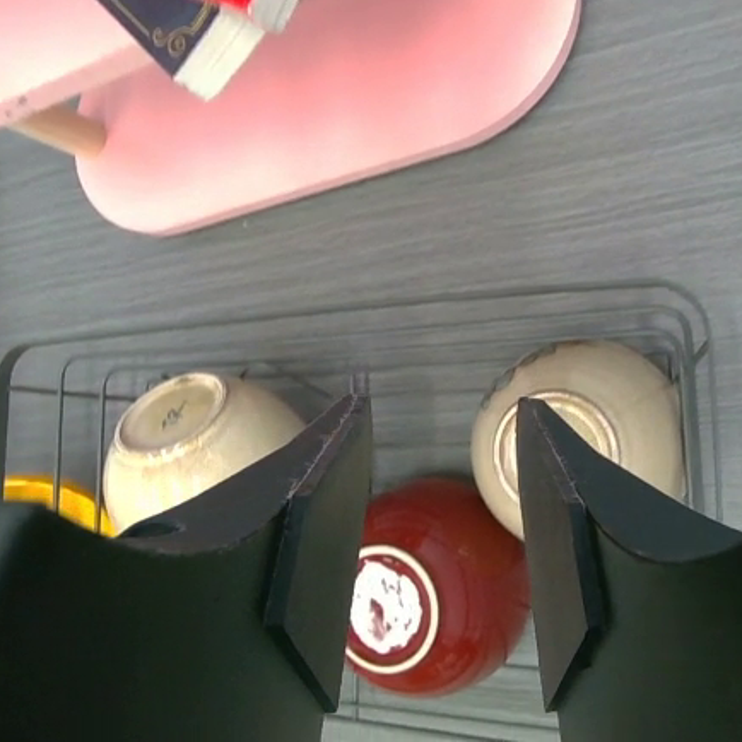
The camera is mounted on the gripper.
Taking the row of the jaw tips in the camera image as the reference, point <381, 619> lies below it.
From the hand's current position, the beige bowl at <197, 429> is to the left.
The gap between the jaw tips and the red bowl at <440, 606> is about 20cm.
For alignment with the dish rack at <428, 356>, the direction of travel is left.
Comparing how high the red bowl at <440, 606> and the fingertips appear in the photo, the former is lower.
